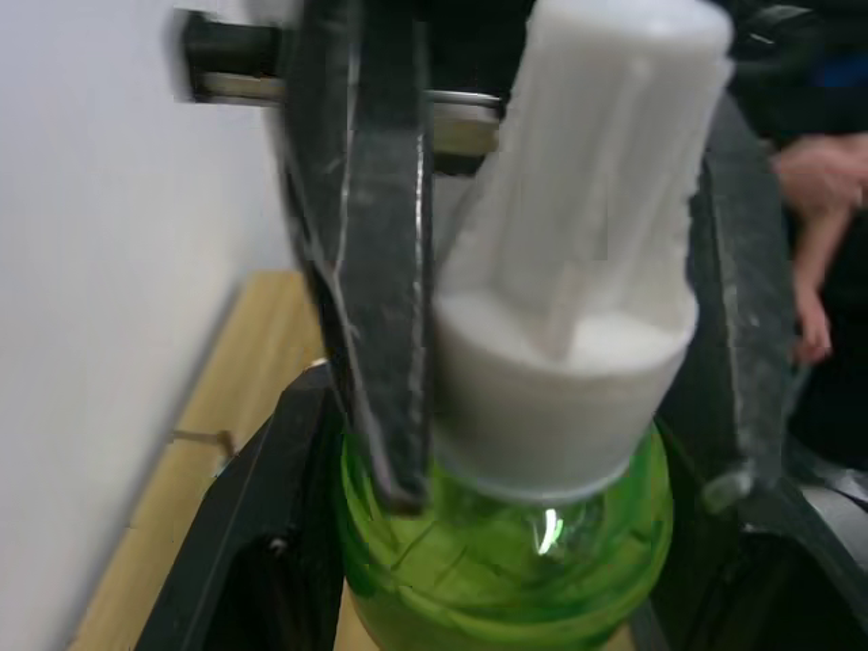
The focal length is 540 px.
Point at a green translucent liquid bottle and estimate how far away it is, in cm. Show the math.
Position in the image: (552, 597)
Edges: (344, 555), (669, 536)
Size in pixels = √((669 - 344)² + (555 - 536)²) = 326 px
Real size ≈ 3.8 cm
Distance = focal length · real size / size in pixels = 540 · 3.8 / 326 = 6.3 cm
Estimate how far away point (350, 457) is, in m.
0.065
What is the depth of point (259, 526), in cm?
5.8
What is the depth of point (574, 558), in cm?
5.7
